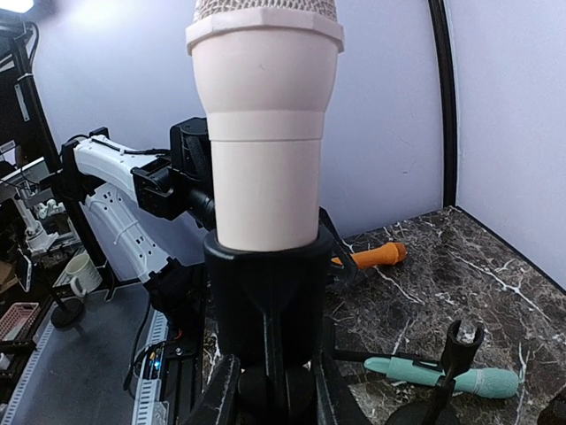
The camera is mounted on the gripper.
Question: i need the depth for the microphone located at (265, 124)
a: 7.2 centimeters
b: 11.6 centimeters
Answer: a

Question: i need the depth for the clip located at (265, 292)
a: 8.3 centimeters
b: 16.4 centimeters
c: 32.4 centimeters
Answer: a

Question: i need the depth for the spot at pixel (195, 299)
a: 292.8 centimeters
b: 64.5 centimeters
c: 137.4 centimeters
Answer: b

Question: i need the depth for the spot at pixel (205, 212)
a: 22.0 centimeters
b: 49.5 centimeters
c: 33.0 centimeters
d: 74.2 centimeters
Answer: c

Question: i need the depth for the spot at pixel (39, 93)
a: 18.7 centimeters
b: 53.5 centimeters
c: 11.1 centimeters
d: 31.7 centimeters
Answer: b

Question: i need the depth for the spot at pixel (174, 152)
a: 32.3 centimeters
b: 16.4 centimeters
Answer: a

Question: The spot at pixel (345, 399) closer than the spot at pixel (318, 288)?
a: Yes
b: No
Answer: a

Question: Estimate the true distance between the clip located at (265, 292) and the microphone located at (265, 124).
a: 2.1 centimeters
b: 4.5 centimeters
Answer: b

